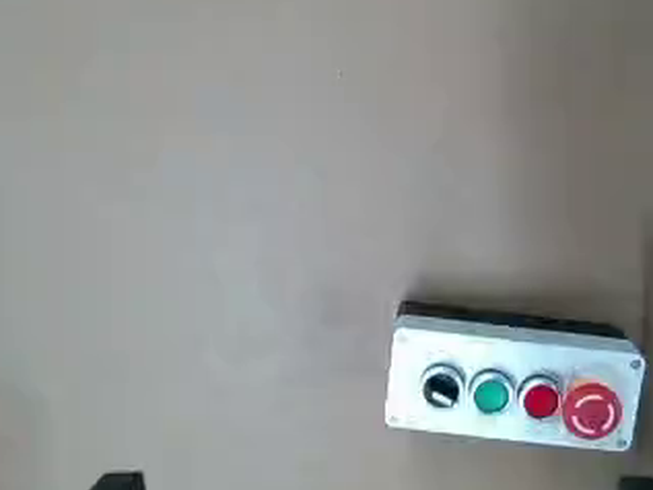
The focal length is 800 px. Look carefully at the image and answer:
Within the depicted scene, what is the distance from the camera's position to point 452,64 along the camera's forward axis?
55.5 cm

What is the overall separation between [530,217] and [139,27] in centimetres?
30.8

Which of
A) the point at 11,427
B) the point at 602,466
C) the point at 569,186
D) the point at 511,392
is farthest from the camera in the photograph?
the point at 11,427

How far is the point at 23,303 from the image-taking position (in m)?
0.631

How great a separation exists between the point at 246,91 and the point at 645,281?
323 mm

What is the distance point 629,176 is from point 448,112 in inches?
5.49

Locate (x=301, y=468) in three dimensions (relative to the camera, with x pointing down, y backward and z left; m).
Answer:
(0.174, -0.633, 0.018)

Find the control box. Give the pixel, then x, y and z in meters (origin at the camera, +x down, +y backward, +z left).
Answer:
(513, 383), at (0.093, -0.525, -0.125)

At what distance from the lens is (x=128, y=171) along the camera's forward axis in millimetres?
600

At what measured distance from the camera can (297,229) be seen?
0.594 m

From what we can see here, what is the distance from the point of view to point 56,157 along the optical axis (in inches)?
23.78

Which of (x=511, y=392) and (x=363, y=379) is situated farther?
(x=363, y=379)

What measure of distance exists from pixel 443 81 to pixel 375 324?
0.610ft

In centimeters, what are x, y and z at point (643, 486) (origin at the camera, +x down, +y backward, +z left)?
(4.3, -13.5, -5.6)

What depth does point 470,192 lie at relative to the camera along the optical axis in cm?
57.3

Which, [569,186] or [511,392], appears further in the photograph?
[569,186]

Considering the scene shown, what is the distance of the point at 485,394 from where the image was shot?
1.714 ft

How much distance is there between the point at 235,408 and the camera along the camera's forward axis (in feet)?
2.063
